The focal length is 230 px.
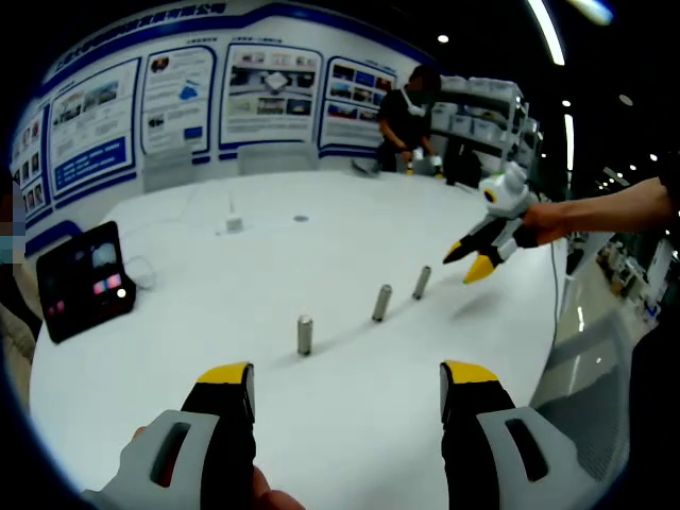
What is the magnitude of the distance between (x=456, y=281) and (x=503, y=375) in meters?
0.218

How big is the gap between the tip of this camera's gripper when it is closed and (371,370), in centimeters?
13.8

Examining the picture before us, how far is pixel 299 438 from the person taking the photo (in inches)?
6.19

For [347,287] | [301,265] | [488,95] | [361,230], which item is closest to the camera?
[347,287]

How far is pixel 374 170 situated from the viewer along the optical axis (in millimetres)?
1120

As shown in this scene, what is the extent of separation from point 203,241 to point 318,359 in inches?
14.04

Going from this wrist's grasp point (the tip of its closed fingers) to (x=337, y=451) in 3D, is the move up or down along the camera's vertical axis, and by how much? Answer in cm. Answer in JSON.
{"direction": "down", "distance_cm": 11.4}

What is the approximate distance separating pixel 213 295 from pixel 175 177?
1686mm

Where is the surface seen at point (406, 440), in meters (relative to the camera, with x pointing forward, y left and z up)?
(0.161, -0.061, -0.175)

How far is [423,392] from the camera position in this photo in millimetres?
210

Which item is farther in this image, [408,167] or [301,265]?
[408,167]

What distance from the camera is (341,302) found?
325mm

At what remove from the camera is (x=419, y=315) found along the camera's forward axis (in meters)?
0.317

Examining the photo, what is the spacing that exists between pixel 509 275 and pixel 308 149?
3.457 feet

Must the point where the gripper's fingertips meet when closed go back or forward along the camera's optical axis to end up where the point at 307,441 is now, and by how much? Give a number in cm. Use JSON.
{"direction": "forward", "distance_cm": 4.0}

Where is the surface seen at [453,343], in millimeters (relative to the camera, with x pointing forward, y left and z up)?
(273, -153, -116)

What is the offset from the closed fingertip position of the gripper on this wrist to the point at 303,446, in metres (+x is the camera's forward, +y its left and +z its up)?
(0.035, 0.040, -0.110)

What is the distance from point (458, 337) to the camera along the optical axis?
0.283m

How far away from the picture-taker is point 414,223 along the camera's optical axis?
0.635 m

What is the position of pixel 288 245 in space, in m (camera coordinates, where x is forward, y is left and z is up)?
(0.440, 0.109, 0.029)

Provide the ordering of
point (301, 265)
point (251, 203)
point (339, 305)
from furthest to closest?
point (251, 203) > point (301, 265) > point (339, 305)

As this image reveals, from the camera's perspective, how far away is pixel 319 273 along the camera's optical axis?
0.377m

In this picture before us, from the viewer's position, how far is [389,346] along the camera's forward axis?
0.264 m

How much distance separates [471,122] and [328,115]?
1.619 m

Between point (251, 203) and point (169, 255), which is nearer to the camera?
point (169, 255)

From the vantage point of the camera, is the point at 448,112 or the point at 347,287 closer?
the point at 347,287

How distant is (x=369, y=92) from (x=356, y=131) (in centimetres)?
51.3
